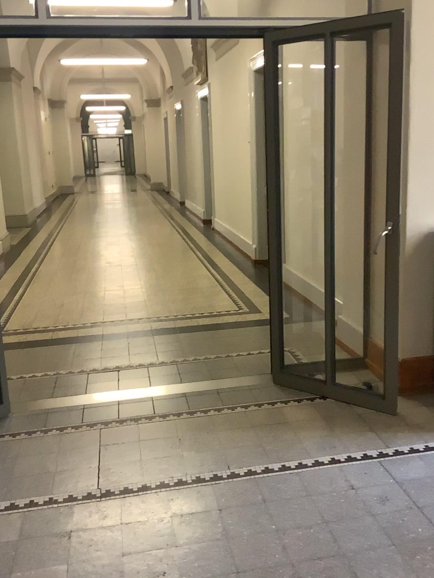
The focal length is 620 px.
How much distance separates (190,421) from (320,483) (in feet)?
3.01

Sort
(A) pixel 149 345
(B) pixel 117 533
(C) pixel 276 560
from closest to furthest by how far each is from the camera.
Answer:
(C) pixel 276 560, (B) pixel 117 533, (A) pixel 149 345

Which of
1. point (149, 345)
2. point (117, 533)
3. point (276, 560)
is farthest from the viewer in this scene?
point (149, 345)

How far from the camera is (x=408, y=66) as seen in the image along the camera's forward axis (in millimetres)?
3208

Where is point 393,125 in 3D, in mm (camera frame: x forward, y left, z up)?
(3121, -900, 835)

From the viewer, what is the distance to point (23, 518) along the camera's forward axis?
8.68ft

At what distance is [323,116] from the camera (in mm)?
3821

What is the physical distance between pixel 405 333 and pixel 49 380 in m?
2.29

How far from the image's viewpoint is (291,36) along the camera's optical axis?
11.2 ft

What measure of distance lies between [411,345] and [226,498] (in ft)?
5.37

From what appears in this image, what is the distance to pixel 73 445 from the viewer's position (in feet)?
10.7

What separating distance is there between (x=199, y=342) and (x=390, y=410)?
177 cm

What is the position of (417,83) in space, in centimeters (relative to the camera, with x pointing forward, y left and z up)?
(335, -110, 112)

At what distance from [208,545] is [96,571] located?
16.4 inches

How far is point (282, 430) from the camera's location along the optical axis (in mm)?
3324

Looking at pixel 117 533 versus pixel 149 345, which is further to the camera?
pixel 149 345

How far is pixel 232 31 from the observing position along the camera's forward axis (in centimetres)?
347

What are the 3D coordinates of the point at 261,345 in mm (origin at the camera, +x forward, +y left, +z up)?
(4677, -333, -421)

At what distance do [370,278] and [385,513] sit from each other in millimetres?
1335

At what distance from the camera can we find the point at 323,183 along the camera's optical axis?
12.5ft

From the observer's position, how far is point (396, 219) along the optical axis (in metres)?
3.22

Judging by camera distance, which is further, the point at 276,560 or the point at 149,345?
the point at 149,345
